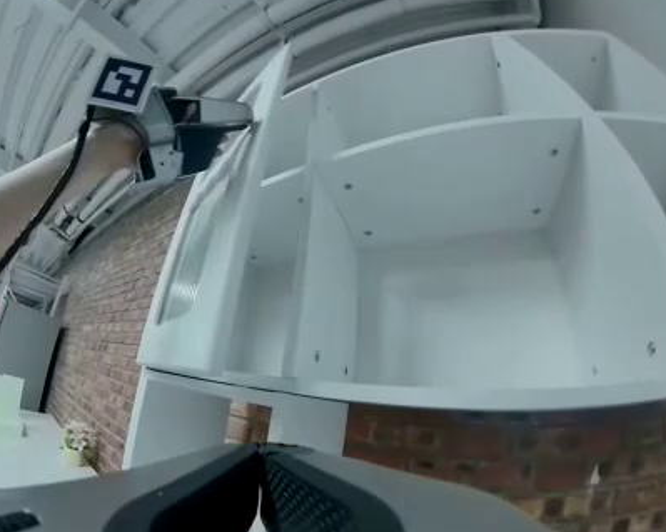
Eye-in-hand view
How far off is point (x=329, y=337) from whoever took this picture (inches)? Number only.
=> 13.4
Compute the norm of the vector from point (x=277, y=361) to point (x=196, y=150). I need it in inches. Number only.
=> 16.8
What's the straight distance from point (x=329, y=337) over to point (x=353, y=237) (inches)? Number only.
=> 10.0
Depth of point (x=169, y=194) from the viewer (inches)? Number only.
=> 54.5
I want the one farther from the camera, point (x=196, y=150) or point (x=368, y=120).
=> point (x=368, y=120)
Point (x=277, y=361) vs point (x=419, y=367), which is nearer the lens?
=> point (x=419, y=367)
